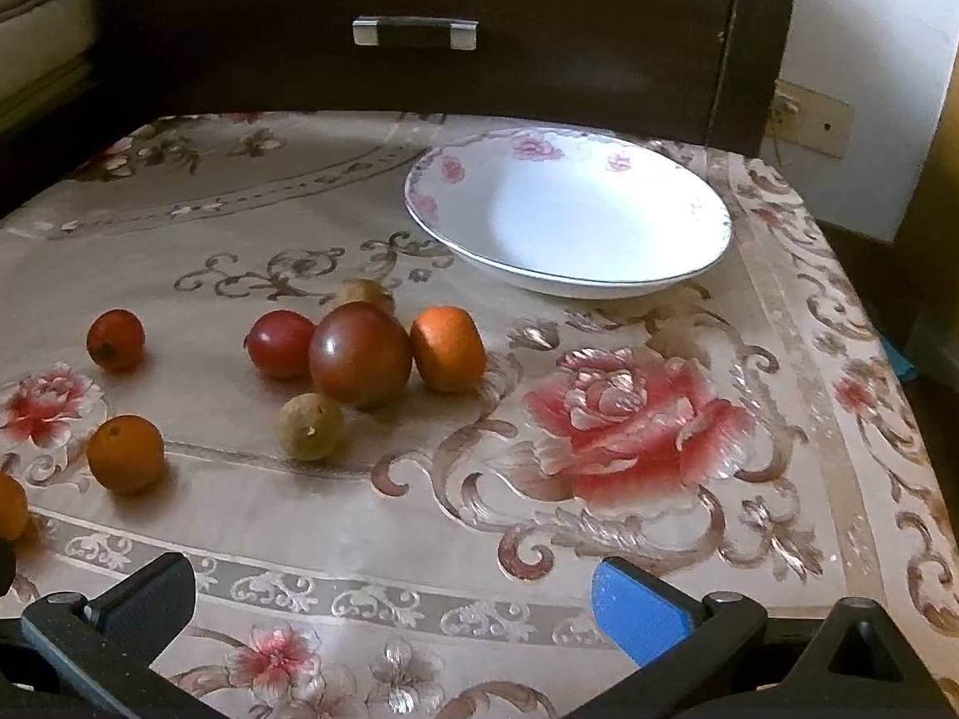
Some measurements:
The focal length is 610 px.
From where the camera sits, is the large dark tomato at (363, 346) closer or farther than the white floral plate at (564, 212)? -> closer
With respect to the picture, does the large dark tomato at (363, 346) head down or up to reach the white floral plate at (564, 212)? -> up
Does the large dark tomato at (363, 346) come in wider than 3 cm? True or false? -> True.
which way does the large dark tomato at (363, 346) need to move to get to the white floral plate at (564, 212)? left or right? -> right
